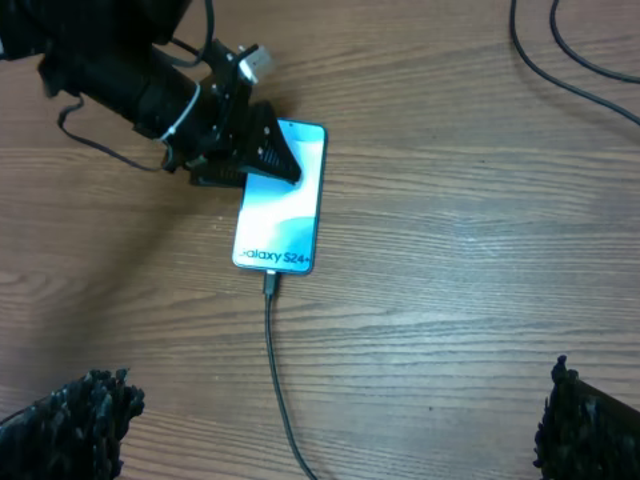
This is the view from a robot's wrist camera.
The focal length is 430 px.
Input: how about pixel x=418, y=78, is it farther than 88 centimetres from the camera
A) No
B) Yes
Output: A
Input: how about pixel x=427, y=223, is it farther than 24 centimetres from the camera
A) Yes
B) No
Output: A
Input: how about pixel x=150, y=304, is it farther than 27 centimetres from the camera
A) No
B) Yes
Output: B
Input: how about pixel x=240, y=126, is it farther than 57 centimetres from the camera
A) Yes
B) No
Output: B
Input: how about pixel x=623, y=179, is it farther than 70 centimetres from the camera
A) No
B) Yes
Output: A
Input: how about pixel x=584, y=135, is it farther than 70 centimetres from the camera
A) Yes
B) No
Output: B
